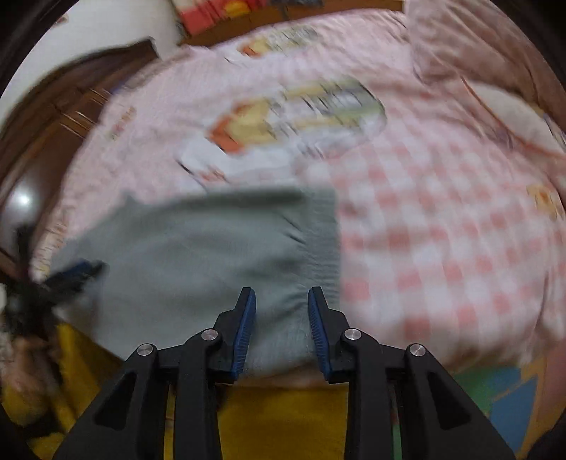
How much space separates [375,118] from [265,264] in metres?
0.229

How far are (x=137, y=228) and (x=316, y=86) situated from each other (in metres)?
0.348

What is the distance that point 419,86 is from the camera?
0.230 meters

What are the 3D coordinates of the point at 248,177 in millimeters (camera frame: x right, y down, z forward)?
(-38, -65, 227)

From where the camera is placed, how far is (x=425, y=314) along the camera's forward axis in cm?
10.5

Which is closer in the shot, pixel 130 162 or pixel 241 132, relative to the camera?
pixel 241 132

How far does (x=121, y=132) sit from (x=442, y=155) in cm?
94.4

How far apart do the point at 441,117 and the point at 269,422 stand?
0.390 m

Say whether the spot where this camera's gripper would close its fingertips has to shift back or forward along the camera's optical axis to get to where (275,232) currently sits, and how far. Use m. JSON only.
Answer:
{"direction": "forward", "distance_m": 0.029}

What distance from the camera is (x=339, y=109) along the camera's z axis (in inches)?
10.20

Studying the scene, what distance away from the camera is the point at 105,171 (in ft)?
1.500

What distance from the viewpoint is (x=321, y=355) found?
0.254 ft

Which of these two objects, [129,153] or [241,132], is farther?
[129,153]

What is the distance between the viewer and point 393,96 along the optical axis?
248mm

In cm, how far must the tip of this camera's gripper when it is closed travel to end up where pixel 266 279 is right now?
2.1

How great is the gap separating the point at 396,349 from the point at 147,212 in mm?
268

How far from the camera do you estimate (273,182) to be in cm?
21.2

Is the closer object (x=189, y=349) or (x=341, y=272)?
(x=189, y=349)

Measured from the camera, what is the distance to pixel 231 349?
0.074m

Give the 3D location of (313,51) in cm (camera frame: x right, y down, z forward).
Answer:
(8.9, -55.8, 47.2)

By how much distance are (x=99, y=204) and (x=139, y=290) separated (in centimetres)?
34.7

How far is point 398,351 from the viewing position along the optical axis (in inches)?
2.71

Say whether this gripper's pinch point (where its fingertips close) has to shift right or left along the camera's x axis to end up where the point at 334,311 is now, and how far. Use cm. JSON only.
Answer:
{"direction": "right", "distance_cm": 2.3}

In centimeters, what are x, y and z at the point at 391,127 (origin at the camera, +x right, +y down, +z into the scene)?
(12.9, -13.2, 21.4)

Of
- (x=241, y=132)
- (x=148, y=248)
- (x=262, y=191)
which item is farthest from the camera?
(x=241, y=132)

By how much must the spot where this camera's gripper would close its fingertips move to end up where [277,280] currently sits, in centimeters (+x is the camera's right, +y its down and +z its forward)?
(-0.5, -0.8, 1.2)

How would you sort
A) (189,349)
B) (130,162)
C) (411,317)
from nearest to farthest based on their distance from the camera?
(189,349) < (411,317) < (130,162)
